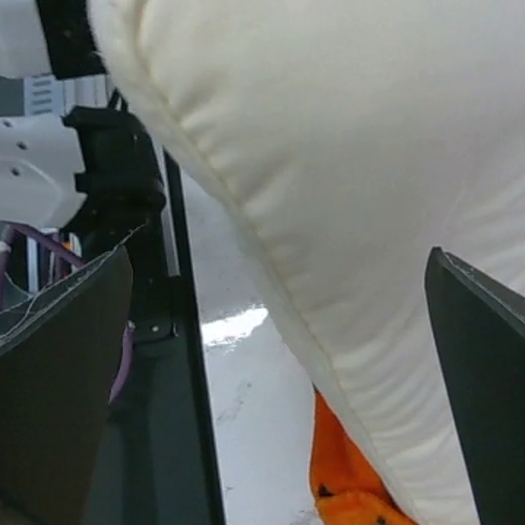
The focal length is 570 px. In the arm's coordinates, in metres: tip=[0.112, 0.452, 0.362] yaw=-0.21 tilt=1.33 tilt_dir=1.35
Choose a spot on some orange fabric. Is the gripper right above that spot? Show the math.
Orange fabric: pixel (353, 500)
Going straight down, the gripper lands at: (270, 407)
Gap right in the picture ≈ 0.047 m
Gap up in the picture ≈ -0.064 m
Picture right, in the arm's axes = (cos(yaw), sin(yaw)) = (cos(-0.21), sin(-0.21)) = (0.978, -0.208)
Picture up, in the arm's axes = (-sin(yaw), cos(yaw)) = (0.208, 0.978)
Move = gap right * picture right + gap up * picture up = 0.047 * (0.978, -0.208) + (-0.064) * (0.208, 0.978) = (0.033, -0.072) m
Goal = tip + move = (0.112, 0.452) + (0.033, -0.072) = (0.145, 0.380) m
Distance to move = sqrt(0.033^2 + (-0.072)^2) = 0.079 m
Lined up (within 0.02 m)? 0.079 >= 0.02, so no
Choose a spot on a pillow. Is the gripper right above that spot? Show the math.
Pillow: pixel (486, 82)
Going straight down, the gripper lands at: (270, 407)
Gap right in the picture ≈ 0.079 m
Gap up in the picture ≈ 0.081 m
Picture right, in the arm's axes = (cos(yaw), sin(yaw)) = (cos(-0.21), sin(-0.21)) = (0.978, -0.208)
Picture up, in the arm's axes = (-sin(yaw), cos(yaw)) = (0.208, 0.978)
Move = gap right * picture right + gap up * picture up = 0.079 * (0.978, -0.208) + 0.081 * (0.208, 0.978) = (0.094, 0.063) m
Goal = tip + move = (0.112, 0.452) + (0.094, 0.063) = (0.206, 0.515) m
Distance to move = sqrt(0.094^2 + 0.063^2) = 0.113 m
Lined up (within 0.02 m)? 0.113 >= 0.02, so no
